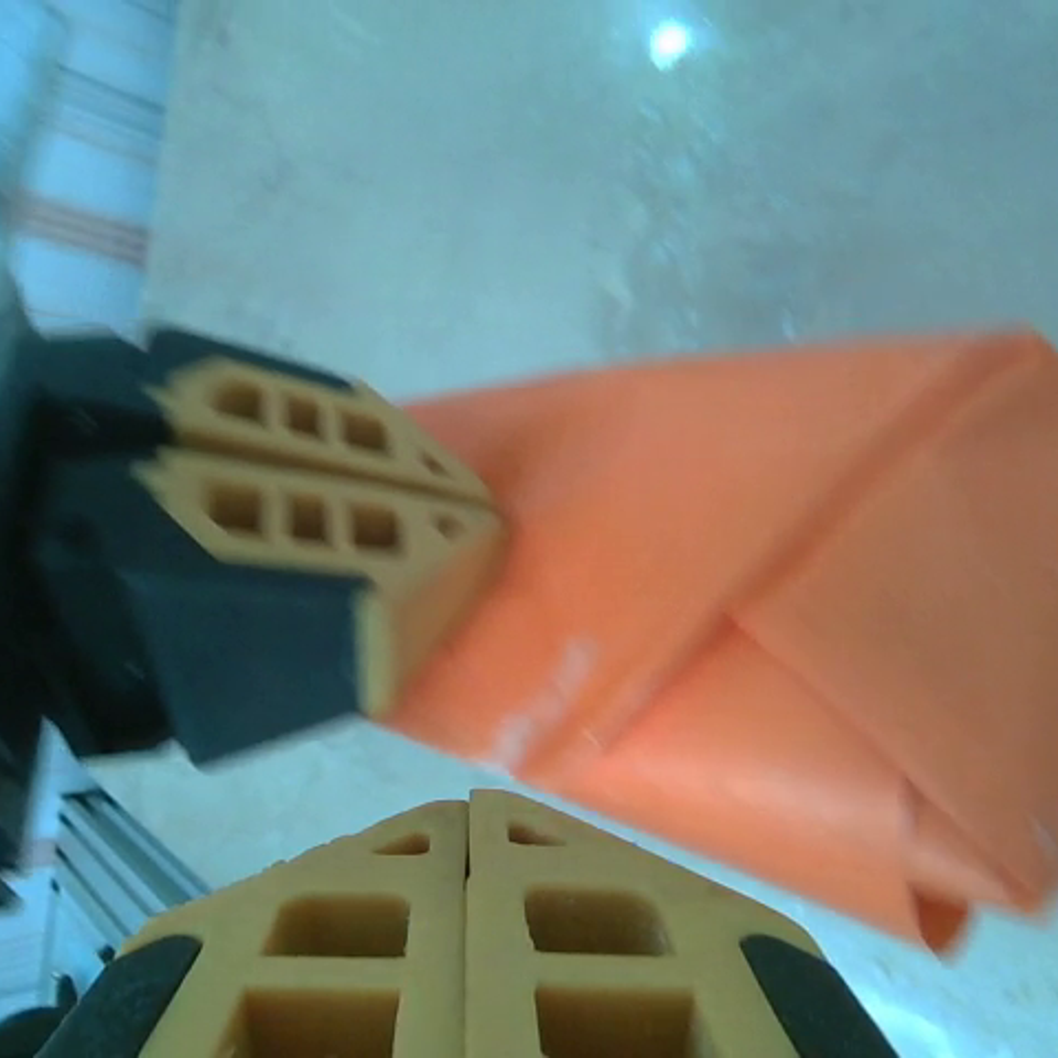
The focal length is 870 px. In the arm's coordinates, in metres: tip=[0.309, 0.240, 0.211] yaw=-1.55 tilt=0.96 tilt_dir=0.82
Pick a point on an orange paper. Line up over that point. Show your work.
Orange paper: pixel (829, 618)
Going straight down, the gripper lands at: (705, 790)
Gap right in the picture ≈ 0.020 m
Gap up in the picture ≈ 0.024 m
Picture right, in the arm's axes = (cos(yaw), sin(yaw)) = (cos(-1.55), sin(-1.55)) = (0.021, -1.000)
Picture up, in the arm's axes = (-sin(yaw), cos(yaw)) = (1.000, 0.021)
Move = gap right × picture right + gap up × picture up = 0.020 × (0.021, -1.000) + 0.024 × (1.000, 0.021) = (0.024, -0.019) m
New position = tip + move = (0.309, 0.240) + (0.024, -0.019) = (0.333, 0.221) m
Distance to move = √(0.024² + (-0.019)²) = 0.031 m
Lined up to begin with (within 0.02 m)? 0.031 ≥ 0.02, so no
